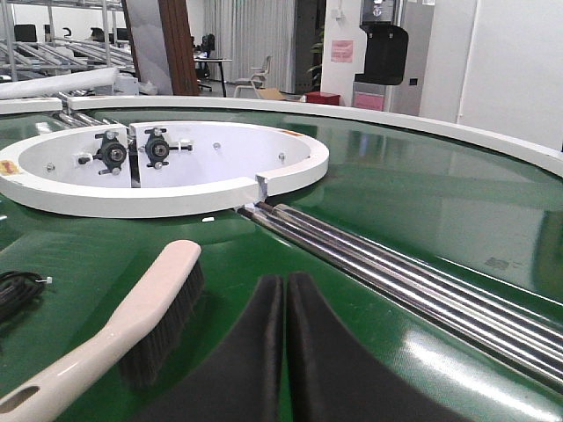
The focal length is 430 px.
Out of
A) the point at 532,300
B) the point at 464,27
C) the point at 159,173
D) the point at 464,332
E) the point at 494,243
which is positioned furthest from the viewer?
the point at 464,27

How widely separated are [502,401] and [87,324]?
1.160 ft

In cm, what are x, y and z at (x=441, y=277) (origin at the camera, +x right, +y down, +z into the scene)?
(18.6, 9.4, 50.6)

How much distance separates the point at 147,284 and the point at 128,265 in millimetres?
156

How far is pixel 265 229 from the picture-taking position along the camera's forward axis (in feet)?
2.023

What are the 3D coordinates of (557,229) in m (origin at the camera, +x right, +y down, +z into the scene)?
(0.415, 0.049, 0.656)

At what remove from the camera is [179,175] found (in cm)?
116.6

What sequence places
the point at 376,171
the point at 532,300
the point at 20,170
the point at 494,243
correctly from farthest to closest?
the point at 376,171
the point at 20,170
the point at 494,243
the point at 532,300

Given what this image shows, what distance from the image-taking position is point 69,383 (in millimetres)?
236

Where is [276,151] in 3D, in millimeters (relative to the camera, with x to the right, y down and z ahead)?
(-10, -113, 1093)

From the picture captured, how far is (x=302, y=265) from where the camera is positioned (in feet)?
1.709

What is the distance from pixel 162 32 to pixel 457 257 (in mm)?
1805

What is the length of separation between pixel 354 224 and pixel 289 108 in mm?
1083

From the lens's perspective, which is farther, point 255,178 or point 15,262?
point 255,178

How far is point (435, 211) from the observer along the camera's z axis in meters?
0.712

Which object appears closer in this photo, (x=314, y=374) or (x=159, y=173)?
(x=314, y=374)

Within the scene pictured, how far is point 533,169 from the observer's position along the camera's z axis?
979mm

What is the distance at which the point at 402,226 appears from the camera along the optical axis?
25.53 inches

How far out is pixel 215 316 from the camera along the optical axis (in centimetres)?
41.8

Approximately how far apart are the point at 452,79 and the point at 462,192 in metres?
2.999

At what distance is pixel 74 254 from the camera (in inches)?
20.59

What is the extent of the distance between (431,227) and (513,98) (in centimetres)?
304.1

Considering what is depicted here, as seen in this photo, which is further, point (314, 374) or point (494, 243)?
point (494, 243)
